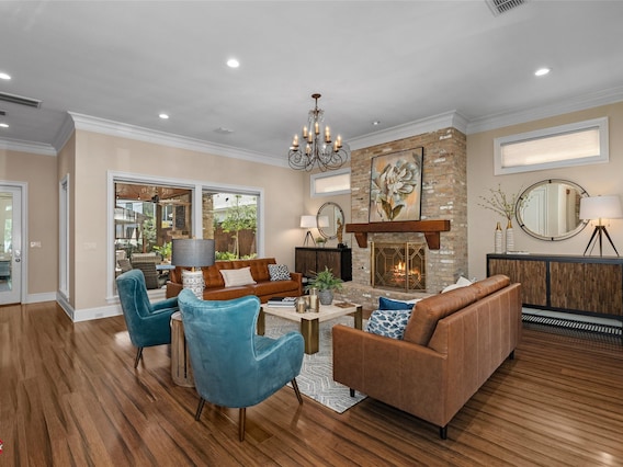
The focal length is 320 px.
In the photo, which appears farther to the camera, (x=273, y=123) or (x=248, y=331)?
(x=273, y=123)

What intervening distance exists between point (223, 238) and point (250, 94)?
11.6 ft

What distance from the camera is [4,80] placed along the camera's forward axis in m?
3.69

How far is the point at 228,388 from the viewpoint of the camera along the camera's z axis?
208 centimetres

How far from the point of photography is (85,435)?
2.13 m

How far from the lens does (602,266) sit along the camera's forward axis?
13.5 feet

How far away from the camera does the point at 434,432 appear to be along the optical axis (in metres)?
2.23

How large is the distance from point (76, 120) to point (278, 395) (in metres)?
5.01

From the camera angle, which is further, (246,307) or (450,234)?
(450,234)

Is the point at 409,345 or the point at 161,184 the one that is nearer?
the point at 409,345

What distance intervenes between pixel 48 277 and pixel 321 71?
659 cm

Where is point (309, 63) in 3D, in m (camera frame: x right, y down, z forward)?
(-0.02, -1.85, 3.50)

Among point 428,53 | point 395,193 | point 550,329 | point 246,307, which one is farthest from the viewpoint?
point 395,193

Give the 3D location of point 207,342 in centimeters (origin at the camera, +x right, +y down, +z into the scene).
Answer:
(-67, 70, 206)

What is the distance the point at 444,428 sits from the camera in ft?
7.10

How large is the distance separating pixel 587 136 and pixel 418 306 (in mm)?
4383

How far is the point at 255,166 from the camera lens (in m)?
7.30

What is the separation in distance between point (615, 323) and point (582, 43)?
3583 mm

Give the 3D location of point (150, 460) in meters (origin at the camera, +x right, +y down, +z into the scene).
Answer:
(-0.97, 1.37, 1.90)

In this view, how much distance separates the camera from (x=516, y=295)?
11.7ft

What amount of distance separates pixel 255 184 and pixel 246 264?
206 centimetres

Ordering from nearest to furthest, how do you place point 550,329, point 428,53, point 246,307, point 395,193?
point 246,307 → point 428,53 → point 550,329 → point 395,193

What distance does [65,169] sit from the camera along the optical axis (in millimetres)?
5619
